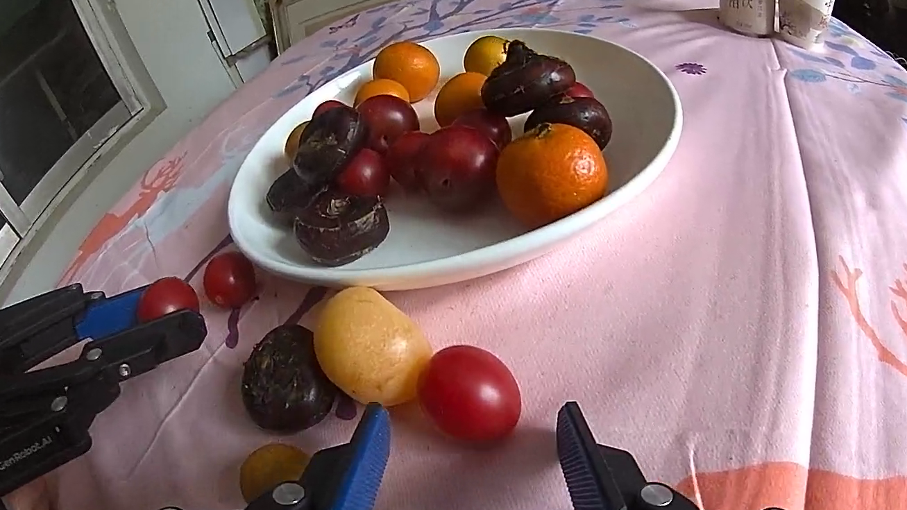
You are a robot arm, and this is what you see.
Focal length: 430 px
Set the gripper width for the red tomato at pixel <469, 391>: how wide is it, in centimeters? 3.3 centimeters
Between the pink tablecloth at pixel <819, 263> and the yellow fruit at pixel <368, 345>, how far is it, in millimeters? 186 millimeters
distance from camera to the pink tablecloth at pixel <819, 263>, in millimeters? 141 millimeters
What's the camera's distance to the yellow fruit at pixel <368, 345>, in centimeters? 12.9 centimeters
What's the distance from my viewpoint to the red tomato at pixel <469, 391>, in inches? 4.8 inches
